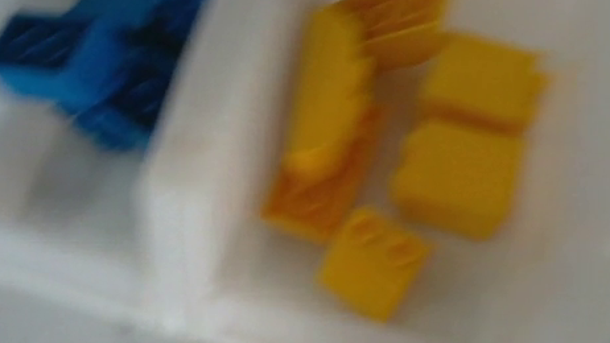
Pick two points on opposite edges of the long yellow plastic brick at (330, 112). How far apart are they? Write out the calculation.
True size ≈ 6.6 cm
Endpoints: (318, 181), (348, 14)
Size in the image = √((348 − 318)² + (181 − 14)²) = 170 px
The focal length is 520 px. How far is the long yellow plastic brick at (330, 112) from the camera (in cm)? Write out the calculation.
Depth = focal length × true size / size in the image = 520 × 6.6 / 170 = 20.2 cm
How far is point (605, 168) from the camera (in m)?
0.142
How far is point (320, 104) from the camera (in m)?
0.193
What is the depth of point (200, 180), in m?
0.156
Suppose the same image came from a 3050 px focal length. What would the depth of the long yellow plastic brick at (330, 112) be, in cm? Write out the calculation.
Depth = focal length × true size / size in the image = 3050 × 6.6 / 170 = 118.4 cm
